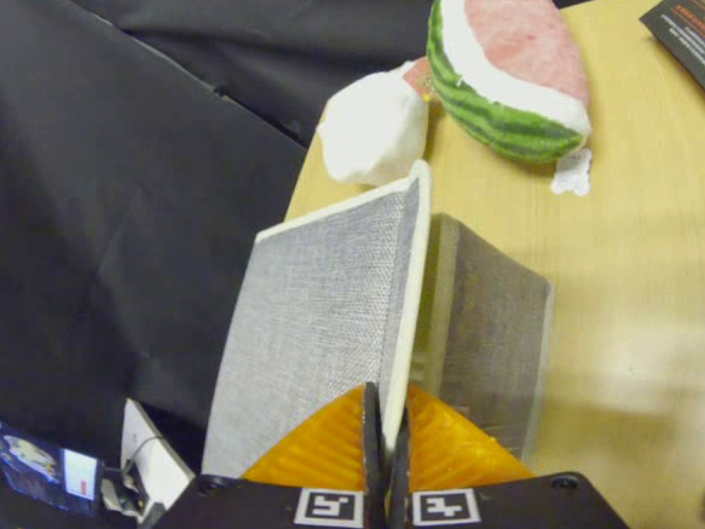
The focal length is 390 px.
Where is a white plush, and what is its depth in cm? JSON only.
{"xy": [374, 128], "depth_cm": 42.8}
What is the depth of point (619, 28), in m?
0.371
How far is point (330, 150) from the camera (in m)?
0.468
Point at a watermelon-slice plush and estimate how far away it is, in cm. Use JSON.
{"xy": [514, 68], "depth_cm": 29.5}
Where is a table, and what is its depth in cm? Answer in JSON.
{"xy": [675, 230], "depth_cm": 25.2}
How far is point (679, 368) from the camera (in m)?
0.201
